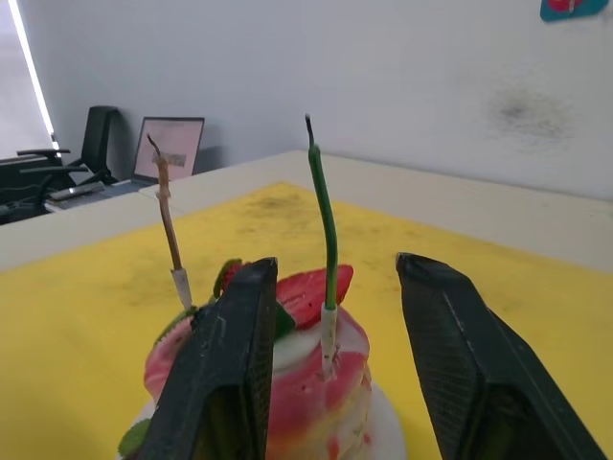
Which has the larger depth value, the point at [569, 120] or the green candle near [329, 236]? That's the point at [569, 120].
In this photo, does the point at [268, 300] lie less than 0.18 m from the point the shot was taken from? yes
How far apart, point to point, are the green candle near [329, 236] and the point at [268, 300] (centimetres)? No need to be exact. Close to 4 cm.
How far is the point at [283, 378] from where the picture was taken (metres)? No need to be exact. Its depth is about 0.12 m.
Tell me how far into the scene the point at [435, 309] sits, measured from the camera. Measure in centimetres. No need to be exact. 7 cm, roughly.
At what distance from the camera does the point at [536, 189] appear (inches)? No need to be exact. The point at [536, 189] sits about 22 in away.
